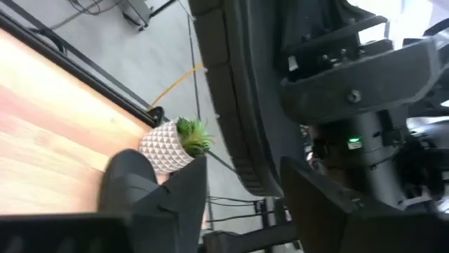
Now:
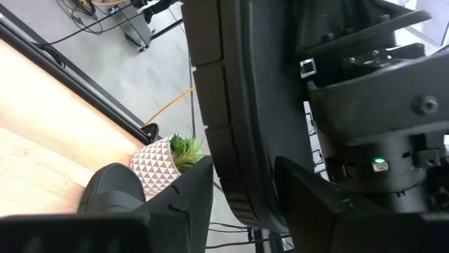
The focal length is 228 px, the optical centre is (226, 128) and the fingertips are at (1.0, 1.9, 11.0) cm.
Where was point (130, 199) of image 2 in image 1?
[143, 181]
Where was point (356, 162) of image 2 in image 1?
[336, 142]
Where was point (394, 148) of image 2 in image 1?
[367, 129]
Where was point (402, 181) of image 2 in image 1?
[374, 157]
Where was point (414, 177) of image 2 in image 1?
[385, 153]
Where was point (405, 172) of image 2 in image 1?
[377, 149]
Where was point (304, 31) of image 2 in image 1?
[288, 32]
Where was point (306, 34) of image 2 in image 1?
[289, 35]
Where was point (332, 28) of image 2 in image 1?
[313, 27]
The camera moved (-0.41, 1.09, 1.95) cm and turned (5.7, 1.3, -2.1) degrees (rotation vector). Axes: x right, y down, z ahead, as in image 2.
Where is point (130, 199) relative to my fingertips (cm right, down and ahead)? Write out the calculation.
Same point in image 1: (143, 181)
Lens distortion: small
Corrected for the turn = (143, 181) rotated by (-5.7, -1.3, 2.1) degrees = (132, 203)
Parallax in y = 203 − 199 = 4 px, too small to triangulate
Depth ≈ 27.2 cm
Right of the camera ≈ -11.6 cm
Down from the camera ≈ 8.5 cm
From the fingertips = (right, down, depth) − fingertips = (-11.6, 8.5, 27.2) − (1.0, 1.9, 11.0) = (-12.6, 6.6, 16.2) cm
If I closed now, would that point be between the fingertips? no
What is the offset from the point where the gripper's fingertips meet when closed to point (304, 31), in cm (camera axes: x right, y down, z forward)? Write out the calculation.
Same point in image 1: (288, 32)
Lens distortion: small
Corrected for the turn = (288, 32) rotated by (-5.7, -1.3, 2.1) degrees = (283, 60)
Parallax in y = 60 − 31 = 29 px
Pixels from centre = 60 − 128 = -68 px
Depth = (focal length × move down − pixels from centre × move ahead) ÷ parallax = (228 × 1.09 − (-68) × 1.95) ÷ 29 = (248.52 − (-132.6)) ÷ 29 = 381.12 ÷ 29 = 13.1 cm
Right of the camera = (x − centre x) × depth ÷ focal length = (304 − 226) × 13.1 ÷ 228 = 4.5 cm
Down from the camera = (y − centre y) × depth ÷ focal length = (31 − 128) × 13.1 ÷ 228 = -5.6 cm
From the fingertips = (right, down, depth) − fingertips = (4.5, -5.6, 13.1) − (1.0, 1.9, 11.0) = (3.5, -7.5, 2.1) cm
If I closed now, would that point be between the fingertips? no
